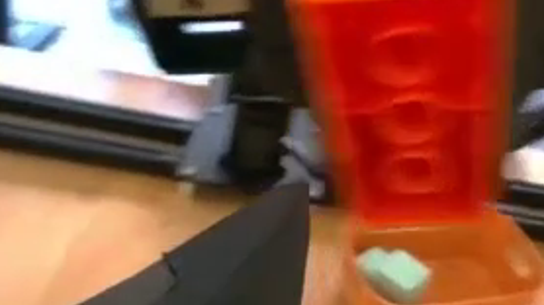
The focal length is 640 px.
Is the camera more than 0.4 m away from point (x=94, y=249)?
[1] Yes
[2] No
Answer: 1
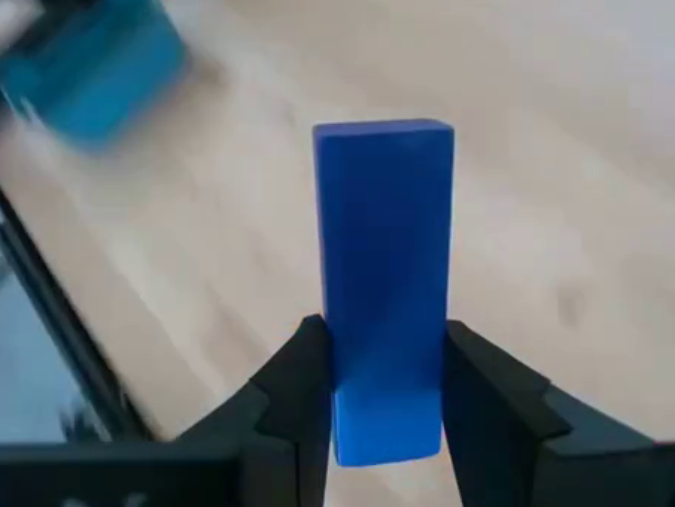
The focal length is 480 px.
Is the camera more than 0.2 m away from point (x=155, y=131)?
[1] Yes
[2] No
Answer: 1
